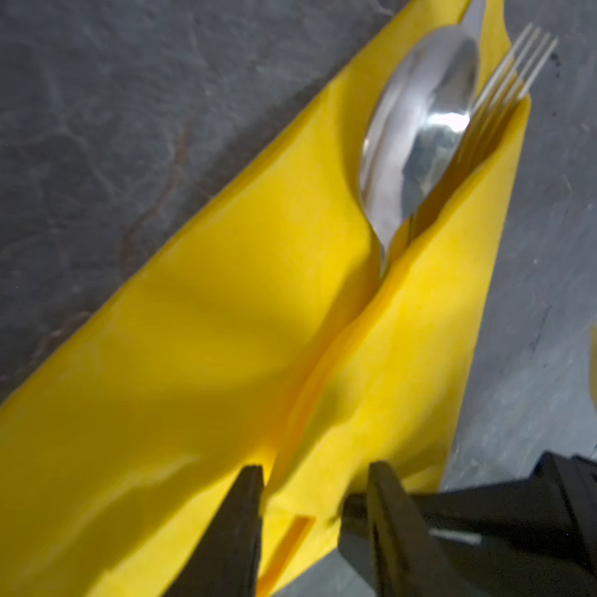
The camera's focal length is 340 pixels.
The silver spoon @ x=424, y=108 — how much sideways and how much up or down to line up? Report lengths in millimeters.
Shift it 29mm to the right and 89mm up.
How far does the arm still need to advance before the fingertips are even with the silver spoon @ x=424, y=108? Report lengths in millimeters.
Roughly 30mm ahead of the tips.
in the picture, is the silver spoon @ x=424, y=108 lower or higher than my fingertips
The silver spoon @ x=424, y=108 is higher in the picture.
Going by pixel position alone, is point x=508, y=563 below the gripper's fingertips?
Yes.
